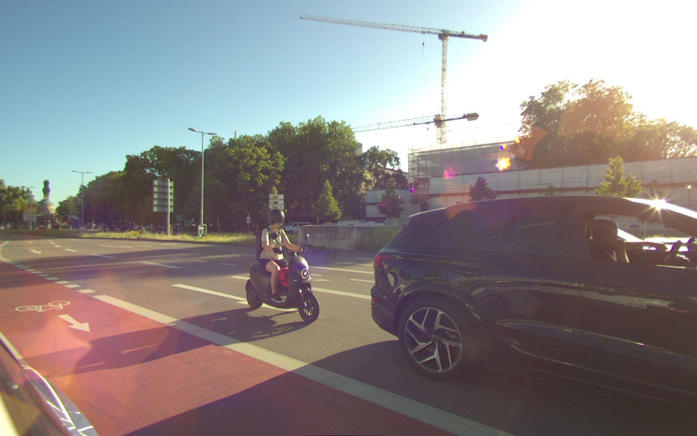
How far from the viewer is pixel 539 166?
53.0 m

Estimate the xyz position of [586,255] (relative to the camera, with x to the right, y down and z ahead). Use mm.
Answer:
(1823, 285, 2707)

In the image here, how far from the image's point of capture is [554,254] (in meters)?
2.93

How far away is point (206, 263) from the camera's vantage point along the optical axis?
13.4 meters

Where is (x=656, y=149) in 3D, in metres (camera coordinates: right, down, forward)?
(46.38, -9.60, 53.51)

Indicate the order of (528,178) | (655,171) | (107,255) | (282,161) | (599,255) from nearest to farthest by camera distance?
(599,255)
(107,255)
(655,171)
(528,178)
(282,161)

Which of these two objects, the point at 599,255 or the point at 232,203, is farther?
the point at 232,203

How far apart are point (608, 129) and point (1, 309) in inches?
2273

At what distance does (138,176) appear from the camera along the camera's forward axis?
79.5 m

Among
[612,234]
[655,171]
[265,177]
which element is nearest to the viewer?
[612,234]

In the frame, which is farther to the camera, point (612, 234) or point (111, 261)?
point (111, 261)

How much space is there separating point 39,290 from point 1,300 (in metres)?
1.11

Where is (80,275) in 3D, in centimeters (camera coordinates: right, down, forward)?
(-782, 170, 1078)

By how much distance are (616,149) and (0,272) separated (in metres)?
64.5

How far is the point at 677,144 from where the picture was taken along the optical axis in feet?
180

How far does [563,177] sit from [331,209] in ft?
92.5

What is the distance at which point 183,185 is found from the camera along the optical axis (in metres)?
74.4

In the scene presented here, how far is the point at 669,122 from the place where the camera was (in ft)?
180

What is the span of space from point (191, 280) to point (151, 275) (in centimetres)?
187

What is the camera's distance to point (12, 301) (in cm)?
724

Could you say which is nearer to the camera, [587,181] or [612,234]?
[612,234]

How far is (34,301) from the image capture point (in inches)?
278

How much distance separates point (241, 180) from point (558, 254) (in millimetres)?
59513
